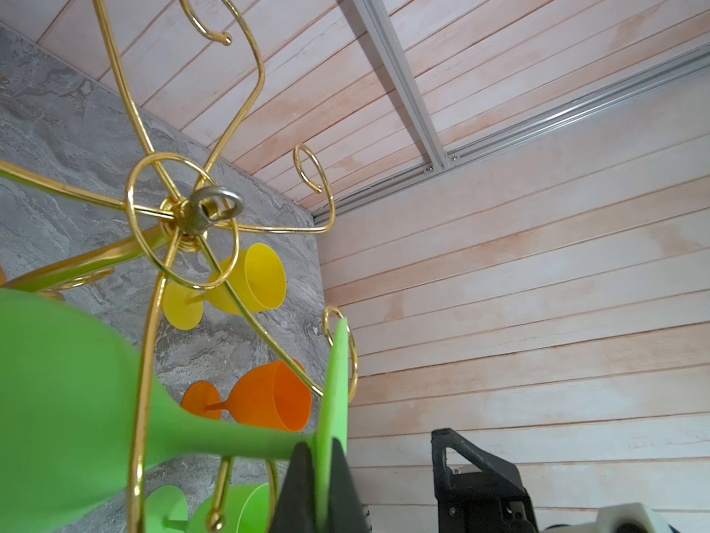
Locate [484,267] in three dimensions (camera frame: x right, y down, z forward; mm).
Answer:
(292, 2, 826)

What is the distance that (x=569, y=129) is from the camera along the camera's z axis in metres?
0.793

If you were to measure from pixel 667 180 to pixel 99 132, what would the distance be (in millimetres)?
984

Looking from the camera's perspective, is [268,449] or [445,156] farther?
[445,156]

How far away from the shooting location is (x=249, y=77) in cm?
54.8

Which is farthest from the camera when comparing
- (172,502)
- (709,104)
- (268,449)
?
(709,104)

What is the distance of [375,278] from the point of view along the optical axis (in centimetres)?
92.5

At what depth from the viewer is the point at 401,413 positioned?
856 millimetres

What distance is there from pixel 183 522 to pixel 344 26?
26.49 inches

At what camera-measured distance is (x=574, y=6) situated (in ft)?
1.881

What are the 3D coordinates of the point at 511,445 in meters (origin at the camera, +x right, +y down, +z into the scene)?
(0.324, 0.351, 0.762)

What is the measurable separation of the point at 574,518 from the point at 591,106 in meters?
0.762

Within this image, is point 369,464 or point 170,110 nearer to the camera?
point 170,110

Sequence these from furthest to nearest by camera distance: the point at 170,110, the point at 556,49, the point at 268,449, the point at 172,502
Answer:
the point at 556,49
the point at 170,110
the point at 172,502
the point at 268,449

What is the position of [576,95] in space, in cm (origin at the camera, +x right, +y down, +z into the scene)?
(45.7, -33.5, 76.4)

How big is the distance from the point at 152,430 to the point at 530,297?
0.812m

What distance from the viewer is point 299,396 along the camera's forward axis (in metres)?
0.453

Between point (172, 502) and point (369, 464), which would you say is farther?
point (369, 464)

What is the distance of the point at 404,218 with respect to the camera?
2.998 feet

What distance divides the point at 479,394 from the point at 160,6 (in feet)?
2.861

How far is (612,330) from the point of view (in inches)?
28.47

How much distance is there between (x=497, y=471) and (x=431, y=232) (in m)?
0.667

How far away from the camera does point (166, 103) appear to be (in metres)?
0.543
